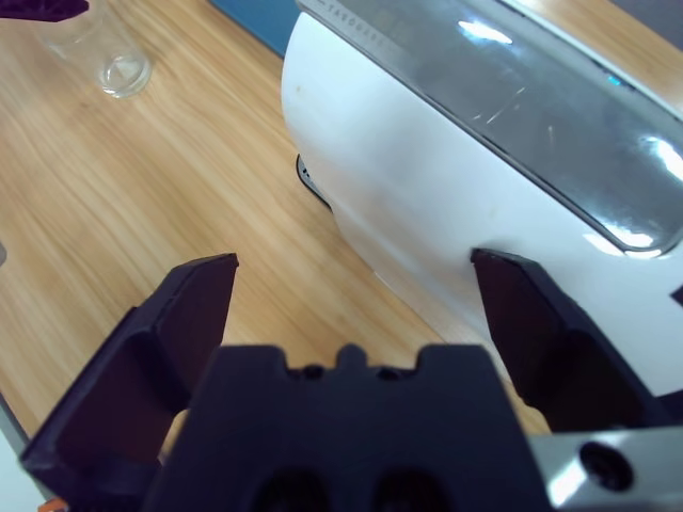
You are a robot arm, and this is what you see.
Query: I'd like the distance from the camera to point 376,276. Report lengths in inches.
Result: 12.5 inches.
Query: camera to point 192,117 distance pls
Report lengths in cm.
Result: Roughly 36.4 centimeters from the viewpoint.
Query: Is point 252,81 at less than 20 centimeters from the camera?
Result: No
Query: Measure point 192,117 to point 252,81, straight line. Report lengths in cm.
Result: Approximately 8.1 centimeters.
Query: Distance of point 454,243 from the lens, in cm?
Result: Depth: 12.7 centimeters.
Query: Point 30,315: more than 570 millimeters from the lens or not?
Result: No
